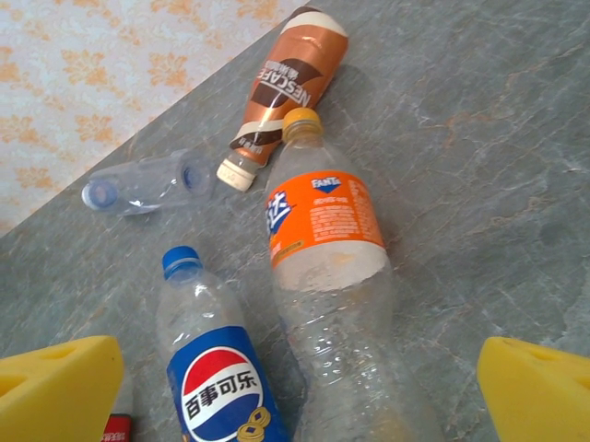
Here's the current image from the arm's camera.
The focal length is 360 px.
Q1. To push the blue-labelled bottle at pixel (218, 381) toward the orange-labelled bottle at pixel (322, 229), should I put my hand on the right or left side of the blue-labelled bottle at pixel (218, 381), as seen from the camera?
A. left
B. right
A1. A

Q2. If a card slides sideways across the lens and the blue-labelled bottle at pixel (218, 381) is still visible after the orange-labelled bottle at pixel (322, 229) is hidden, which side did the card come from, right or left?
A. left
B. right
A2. B

